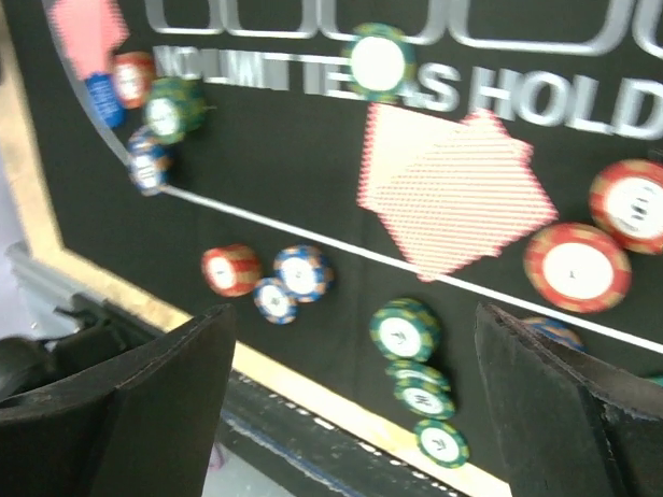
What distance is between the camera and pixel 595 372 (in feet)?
0.287

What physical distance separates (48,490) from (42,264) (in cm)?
70.2

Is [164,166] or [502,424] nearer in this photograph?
[502,424]

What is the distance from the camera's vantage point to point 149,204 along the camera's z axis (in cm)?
44.3

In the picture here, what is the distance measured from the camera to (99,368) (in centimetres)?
9.6

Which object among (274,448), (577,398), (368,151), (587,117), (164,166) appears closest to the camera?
(577,398)

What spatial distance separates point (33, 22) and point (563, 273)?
516 mm

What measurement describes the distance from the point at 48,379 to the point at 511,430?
491 millimetres

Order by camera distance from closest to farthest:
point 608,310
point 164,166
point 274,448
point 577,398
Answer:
point 577,398 → point 608,310 → point 164,166 → point 274,448

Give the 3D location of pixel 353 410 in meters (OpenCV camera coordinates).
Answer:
(0.018, 0.126, 0.361)

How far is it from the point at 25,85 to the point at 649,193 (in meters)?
0.583

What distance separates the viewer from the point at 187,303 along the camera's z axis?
0.461 meters

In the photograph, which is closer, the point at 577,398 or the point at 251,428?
the point at 577,398

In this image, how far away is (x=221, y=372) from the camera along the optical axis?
0.136 m

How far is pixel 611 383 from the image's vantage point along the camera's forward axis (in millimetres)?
81

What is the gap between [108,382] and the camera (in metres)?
0.086

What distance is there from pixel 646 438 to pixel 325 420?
35.2 centimetres

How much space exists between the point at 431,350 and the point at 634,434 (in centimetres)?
22.1

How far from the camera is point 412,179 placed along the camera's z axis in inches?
10.36

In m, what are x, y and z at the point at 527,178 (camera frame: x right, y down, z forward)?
(0.096, -0.034, 0.223)

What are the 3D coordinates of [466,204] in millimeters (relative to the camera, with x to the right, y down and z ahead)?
(73, -23, 248)

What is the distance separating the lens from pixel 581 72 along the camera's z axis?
19.5 cm

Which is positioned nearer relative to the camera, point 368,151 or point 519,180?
point 519,180
